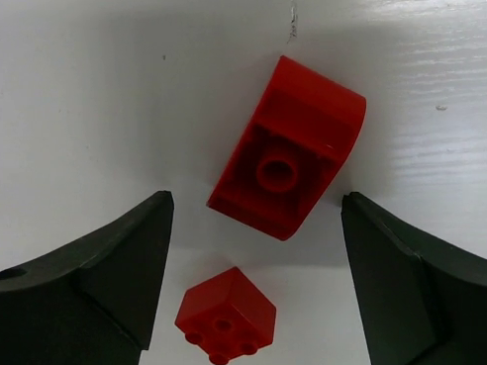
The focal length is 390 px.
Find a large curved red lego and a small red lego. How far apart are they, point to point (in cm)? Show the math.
Large curved red lego: pixel (288, 151), depth ≈ 12.5 cm
Small red lego: pixel (226, 315), depth ≈ 16.0 cm
Difference across the image ≈ 7.2 cm
Depth difference = 16.0 - 12.5 = 3.5 cm
Distance = √(difference across the image² + depth difference²) = √(7.2² + 3.5²) = 8.0 cm
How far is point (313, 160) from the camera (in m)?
0.127
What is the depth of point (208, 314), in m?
0.160
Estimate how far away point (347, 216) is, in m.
0.138
